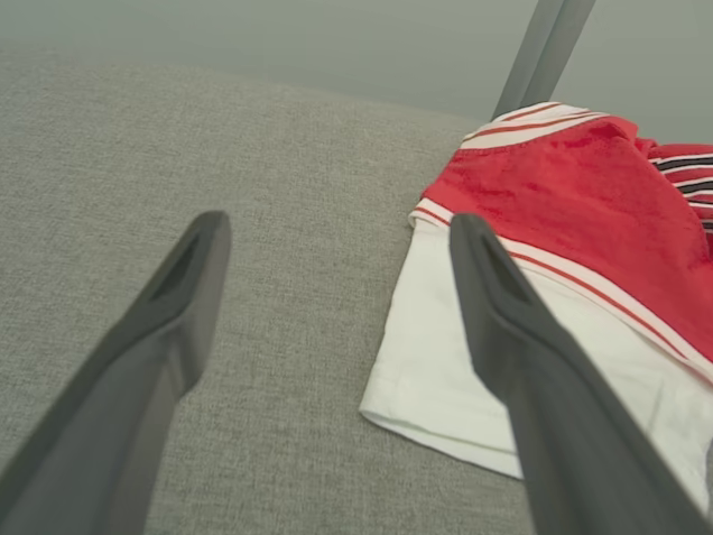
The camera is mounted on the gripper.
1. Could you work out the distance between point (x=81, y=320) and point (x=626, y=29), in millimeters? Format: JSON
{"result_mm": 630}
2. Could you work out the distance between point (x=529, y=35) and point (x=147, y=375), in millimeters? Format: JSON
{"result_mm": 649}
3. Could you work out the distance between point (x=474, y=515) and point (x=295, y=472), in millimeters? Format: JSON
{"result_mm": 57}
4. What's the difference between how far point (x=295, y=472) is and how far point (x=147, y=375) is from the camera, in millimeters? Format: JSON
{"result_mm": 103}
5. Need depth of point (x=664, y=288) from the camera. Give it in millimeters. Format: JSON
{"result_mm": 263}
6. For my depth test, please say which of point (x=626, y=29) and point (x=474, y=515) is the farther object. Format: JSON
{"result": "point (x=626, y=29)"}
7. Is it point (x=529, y=35) or point (x=81, y=320) that's closer to the camera? Format: JSON
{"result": "point (x=81, y=320)"}
